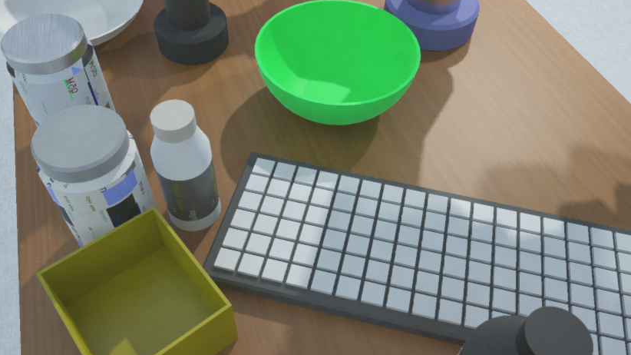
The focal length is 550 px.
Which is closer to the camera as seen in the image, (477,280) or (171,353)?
(171,353)

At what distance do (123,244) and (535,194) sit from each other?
0.351 metres

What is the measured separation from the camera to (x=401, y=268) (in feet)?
1.380

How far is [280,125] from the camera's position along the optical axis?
0.533m

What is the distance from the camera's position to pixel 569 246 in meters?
0.438

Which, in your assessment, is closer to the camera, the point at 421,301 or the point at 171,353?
the point at 171,353

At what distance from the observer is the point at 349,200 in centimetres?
45.9

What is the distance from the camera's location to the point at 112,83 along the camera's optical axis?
56.3 cm

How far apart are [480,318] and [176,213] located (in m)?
0.245

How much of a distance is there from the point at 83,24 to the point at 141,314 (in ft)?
1.211

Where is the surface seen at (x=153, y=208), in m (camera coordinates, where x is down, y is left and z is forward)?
(0.023, 0.120, 0.403)

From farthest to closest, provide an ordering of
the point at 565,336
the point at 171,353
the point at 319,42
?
the point at 319,42 → the point at 171,353 → the point at 565,336

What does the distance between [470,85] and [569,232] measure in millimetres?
198

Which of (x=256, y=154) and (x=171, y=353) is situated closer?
(x=171, y=353)

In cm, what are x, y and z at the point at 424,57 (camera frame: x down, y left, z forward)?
(-13.3, -12.1, 60.5)

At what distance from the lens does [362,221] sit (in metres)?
0.446

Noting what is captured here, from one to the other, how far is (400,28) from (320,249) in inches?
9.67

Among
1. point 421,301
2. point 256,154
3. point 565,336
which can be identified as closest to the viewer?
point 565,336

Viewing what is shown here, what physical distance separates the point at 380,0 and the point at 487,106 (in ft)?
0.672

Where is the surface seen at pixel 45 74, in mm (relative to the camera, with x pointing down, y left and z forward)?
(-79, 209, 422)

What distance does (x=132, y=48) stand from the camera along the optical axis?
1.963ft

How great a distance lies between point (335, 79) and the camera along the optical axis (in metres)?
0.571

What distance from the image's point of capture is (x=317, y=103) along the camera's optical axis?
0.468 metres
